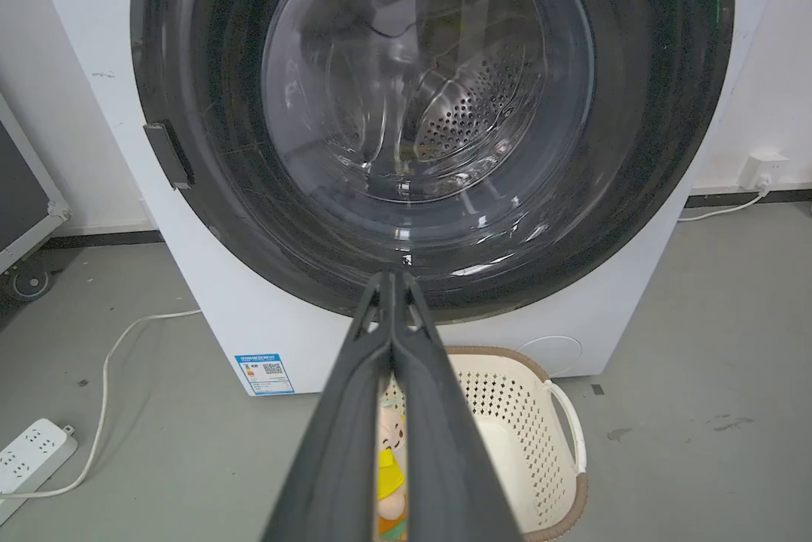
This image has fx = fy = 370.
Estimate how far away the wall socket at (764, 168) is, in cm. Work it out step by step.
True span ≈ 10.7 cm
Endpoints: (754, 189), (773, 151)
Span in pixels = √((773 - 754)² + (189 - 151)²) = 42 px
Distance = focal length × true span / span in pixels = 370 × 10.7 / 42 = 94.3 cm
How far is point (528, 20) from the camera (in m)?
0.325
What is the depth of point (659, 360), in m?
0.659
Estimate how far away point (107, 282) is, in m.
0.961
